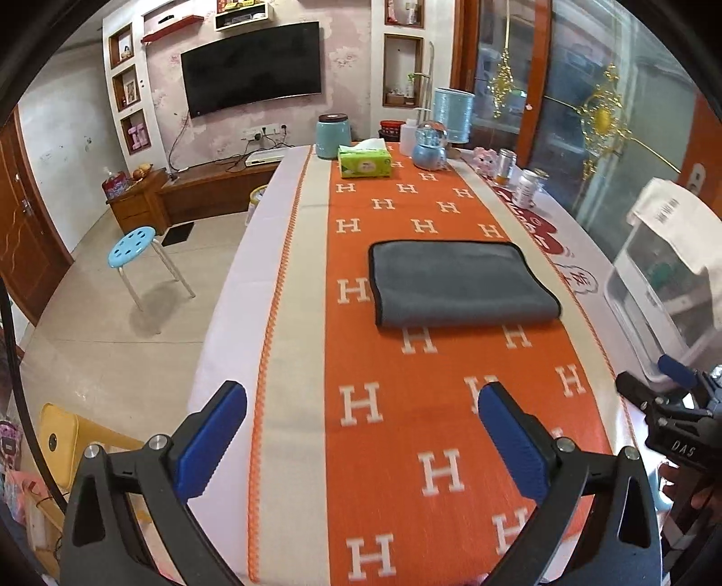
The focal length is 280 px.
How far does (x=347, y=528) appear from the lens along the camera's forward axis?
20.3 centimetres

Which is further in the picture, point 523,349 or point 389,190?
point 389,190

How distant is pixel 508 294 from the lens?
0.382 metres

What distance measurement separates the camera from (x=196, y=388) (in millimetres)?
298

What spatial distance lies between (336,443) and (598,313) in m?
0.506

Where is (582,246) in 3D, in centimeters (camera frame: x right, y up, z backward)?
(56.9, 15.0, -52.6)

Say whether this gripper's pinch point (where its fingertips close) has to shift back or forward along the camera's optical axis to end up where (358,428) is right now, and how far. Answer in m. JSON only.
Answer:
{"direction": "forward", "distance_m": 0.146}

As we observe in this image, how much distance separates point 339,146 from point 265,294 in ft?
1.916

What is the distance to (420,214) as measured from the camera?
0.556 m

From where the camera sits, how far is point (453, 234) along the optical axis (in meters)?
0.512

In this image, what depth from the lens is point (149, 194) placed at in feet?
5.299

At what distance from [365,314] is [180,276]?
1.412 metres

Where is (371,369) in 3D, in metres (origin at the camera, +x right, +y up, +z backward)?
(0.014, -0.076, -0.325)

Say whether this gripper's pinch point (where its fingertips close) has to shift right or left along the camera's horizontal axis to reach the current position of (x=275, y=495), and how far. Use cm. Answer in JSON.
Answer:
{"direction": "left", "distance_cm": 8.5}

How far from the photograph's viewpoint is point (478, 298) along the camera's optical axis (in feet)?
1.236

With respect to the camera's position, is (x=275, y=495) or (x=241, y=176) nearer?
(x=275, y=495)

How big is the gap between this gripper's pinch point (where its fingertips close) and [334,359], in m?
0.207

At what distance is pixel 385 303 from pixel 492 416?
0.848 ft

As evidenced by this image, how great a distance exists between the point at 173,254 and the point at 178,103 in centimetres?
131.6

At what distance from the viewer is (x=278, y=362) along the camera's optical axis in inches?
12.91

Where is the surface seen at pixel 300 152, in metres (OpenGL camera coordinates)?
(-0.202, 0.527, -0.837)

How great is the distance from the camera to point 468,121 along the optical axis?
71.7cm

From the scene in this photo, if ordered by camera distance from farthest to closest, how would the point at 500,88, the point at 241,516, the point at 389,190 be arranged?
the point at 500,88 > the point at 389,190 > the point at 241,516

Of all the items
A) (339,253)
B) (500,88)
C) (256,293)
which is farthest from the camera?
(500,88)

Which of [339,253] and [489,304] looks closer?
[489,304]

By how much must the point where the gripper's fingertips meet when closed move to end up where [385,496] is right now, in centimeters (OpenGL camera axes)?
(2.6, -15.4, -9.6)
